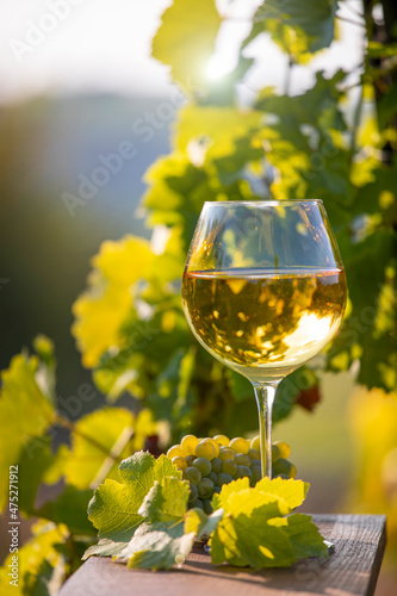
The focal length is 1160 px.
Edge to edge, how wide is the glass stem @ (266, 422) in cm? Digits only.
0.7
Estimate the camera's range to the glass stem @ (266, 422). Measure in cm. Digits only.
70.1
